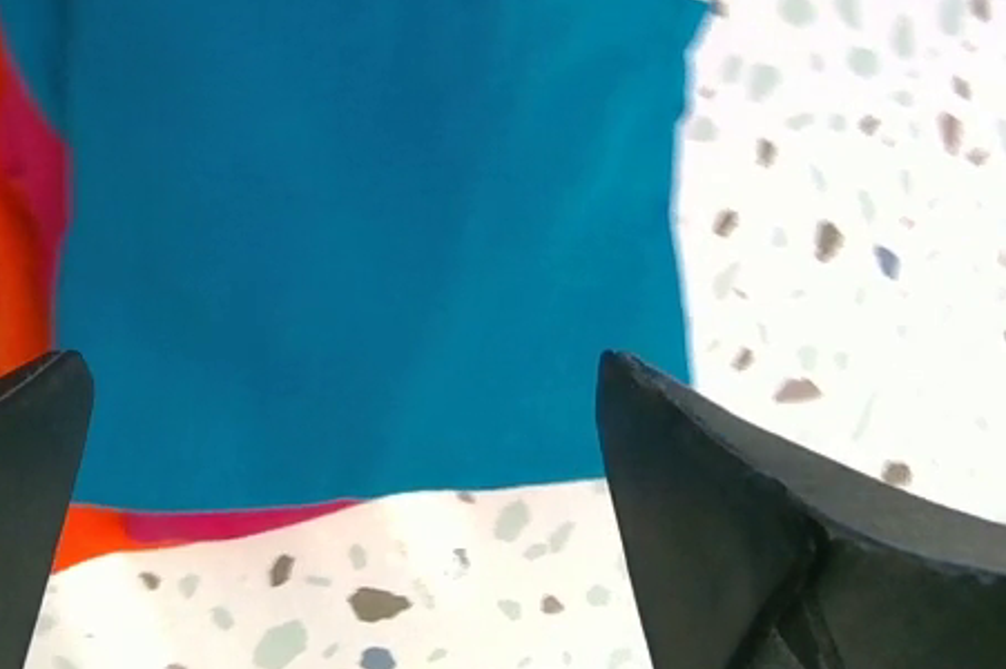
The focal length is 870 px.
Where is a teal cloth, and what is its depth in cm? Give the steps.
Location: (364, 119)
Endpoints: (74, 179), (672, 179)
Size in pixels = 672 - 74 = 598 px
Real size ~ 21.0 cm
Depth = focal length * real size / size in pixels = 870 * 21.0 / 598 = 30.6 cm
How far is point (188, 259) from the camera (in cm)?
26.8
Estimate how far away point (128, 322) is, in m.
0.265
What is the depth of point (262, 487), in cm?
27.6
